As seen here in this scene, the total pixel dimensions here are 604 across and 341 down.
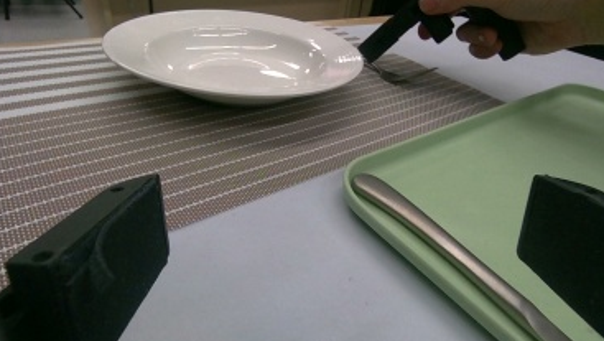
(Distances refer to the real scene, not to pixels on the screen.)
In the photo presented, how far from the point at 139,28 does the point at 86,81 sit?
66mm

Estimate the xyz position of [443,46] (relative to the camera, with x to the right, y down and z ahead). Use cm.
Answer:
(20.2, -17.6, 51.1)

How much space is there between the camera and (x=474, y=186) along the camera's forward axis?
232 mm

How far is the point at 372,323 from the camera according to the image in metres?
0.148

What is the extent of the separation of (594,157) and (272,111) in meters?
0.264

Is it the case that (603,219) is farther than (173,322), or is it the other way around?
(173,322)

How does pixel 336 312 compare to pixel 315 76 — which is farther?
pixel 315 76

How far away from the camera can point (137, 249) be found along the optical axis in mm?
77

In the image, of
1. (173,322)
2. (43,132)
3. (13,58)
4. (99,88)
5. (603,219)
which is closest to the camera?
(603,219)

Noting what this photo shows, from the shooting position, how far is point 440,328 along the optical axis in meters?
0.150

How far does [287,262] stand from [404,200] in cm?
7.7

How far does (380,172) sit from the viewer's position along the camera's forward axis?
23.3cm

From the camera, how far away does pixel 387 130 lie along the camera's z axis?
28.7 cm

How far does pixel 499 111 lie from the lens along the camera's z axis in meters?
0.317

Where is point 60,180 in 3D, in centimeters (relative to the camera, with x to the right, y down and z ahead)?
(-13.3, 0.6, 19.6)

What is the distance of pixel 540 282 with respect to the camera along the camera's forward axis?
0.564 feet

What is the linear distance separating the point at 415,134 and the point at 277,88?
0.122m

